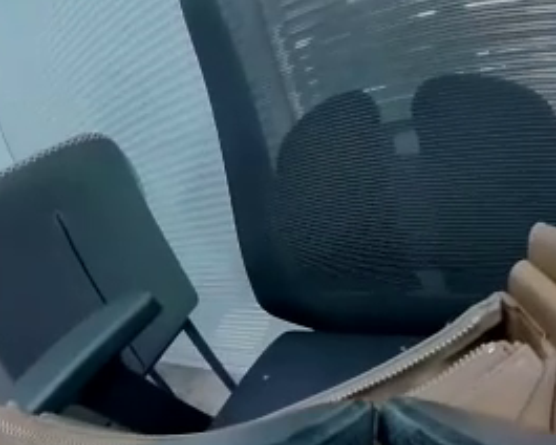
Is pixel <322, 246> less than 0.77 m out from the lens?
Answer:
yes
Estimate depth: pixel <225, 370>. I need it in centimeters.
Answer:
about 81.2 cm
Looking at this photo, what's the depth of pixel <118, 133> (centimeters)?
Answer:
about 74.1 cm
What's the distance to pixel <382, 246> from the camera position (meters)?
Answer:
about 0.321 m
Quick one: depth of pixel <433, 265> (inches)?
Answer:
about 11.7 in
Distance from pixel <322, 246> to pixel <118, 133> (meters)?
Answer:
about 0.619 m
